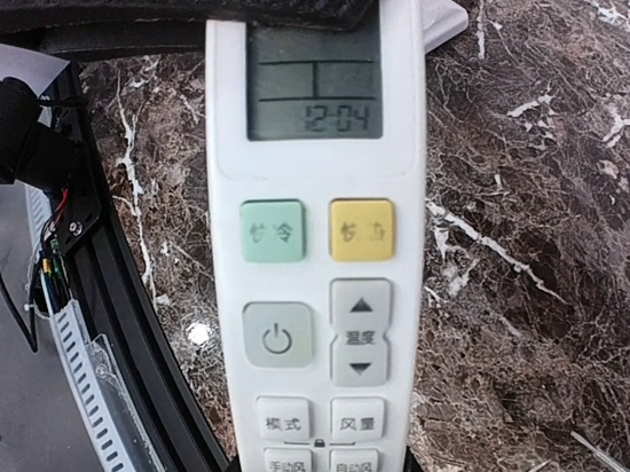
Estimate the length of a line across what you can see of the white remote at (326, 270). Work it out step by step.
Real span ~ 3.5 cm
Edge pixels: (216, 272), (421, 269)
Span in pixels = sqrt((421 - 216)**2 + (272 - 269)**2) = 205 px
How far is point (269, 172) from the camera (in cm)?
6.0
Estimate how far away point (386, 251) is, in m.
0.063
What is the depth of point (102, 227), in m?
0.329
